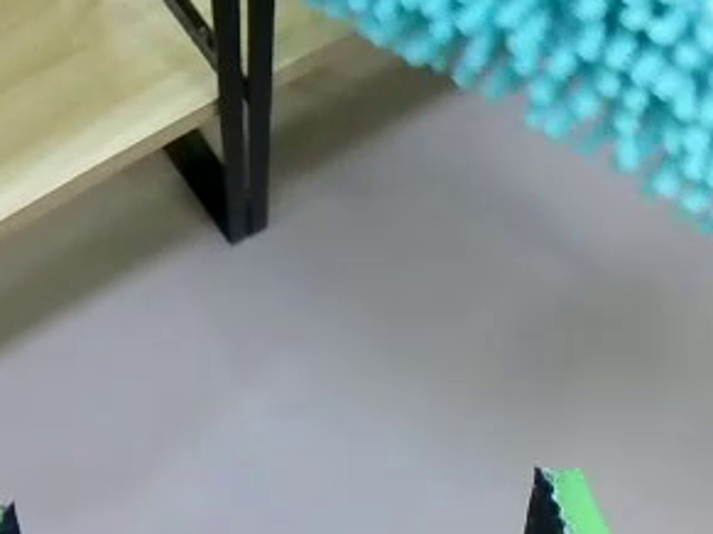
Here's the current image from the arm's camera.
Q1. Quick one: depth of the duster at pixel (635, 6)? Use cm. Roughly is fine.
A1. About 24 centimeters.

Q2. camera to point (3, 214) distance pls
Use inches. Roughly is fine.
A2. About 13 inches from the camera.

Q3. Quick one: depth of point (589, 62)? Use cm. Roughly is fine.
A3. Around 26 centimeters.

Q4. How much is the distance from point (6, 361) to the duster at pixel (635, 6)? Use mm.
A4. 377 millimeters or so.

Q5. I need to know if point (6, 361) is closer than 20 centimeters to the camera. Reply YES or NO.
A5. NO

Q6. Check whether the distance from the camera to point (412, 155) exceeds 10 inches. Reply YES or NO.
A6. YES

